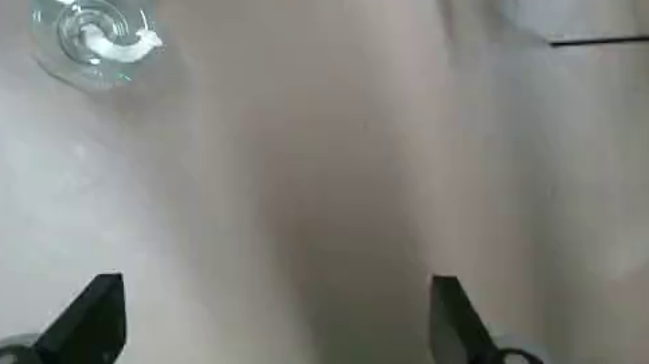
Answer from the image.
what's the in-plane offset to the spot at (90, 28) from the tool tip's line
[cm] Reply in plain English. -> The in-plane displacement between the gripper axis and the spot at (90, 28) amounts to 15.2 cm to the left and 8.4 cm up.
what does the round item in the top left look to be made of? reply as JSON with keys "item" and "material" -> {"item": "round item at top left", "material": "clear glass or clear plastic"}
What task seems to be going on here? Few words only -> Unclear, maybe approaching an object
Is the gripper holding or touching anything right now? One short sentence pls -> No, the gripper is open and there's nothing between its fingers.
